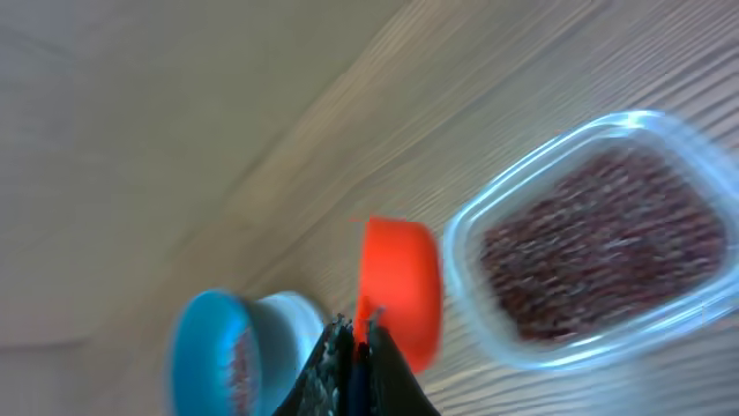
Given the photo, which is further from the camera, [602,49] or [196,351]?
[196,351]

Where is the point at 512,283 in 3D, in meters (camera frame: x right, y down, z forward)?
(0.102, 0.054, 0.263)

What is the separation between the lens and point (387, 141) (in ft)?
1.34

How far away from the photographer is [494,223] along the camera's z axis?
273 millimetres

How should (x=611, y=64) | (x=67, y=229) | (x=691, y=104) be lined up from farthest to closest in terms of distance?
(x=67, y=229)
(x=611, y=64)
(x=691, y=104)

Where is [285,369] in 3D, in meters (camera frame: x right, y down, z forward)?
(-0.078, 0.157, 0.360)

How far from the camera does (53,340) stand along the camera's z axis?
0.82m

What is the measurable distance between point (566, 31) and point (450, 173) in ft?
0.49

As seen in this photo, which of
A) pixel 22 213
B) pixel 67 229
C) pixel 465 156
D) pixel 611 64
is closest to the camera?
pixel 611 64

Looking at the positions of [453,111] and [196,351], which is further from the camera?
[196,351]

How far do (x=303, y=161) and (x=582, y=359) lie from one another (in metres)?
0.38

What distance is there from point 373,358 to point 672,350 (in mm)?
257

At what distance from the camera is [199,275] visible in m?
0.62

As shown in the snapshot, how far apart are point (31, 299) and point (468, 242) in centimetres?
79.2

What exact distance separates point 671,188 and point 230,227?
0.54 meters

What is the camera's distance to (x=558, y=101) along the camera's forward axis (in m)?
0.30

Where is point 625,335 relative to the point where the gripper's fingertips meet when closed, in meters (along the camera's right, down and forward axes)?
(0.137, 0.034, 0.102)

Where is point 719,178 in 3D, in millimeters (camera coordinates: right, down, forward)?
(184, -14, 193)

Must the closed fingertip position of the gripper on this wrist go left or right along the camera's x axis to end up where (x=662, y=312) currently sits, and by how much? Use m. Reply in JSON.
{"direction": "right", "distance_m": 0.153}

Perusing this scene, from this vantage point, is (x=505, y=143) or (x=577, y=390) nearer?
(x=577, y=390)

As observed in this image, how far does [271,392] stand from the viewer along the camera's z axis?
33.6 centimetres

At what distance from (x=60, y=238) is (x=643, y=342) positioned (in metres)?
0.71

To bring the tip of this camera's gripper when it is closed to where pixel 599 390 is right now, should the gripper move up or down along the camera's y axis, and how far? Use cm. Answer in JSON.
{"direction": "down", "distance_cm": 9.1}

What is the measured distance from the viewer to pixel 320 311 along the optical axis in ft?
1.41

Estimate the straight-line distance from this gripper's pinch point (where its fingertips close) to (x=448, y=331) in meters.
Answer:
0.26

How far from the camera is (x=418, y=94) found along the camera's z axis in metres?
0.39

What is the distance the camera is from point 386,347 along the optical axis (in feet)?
0.25
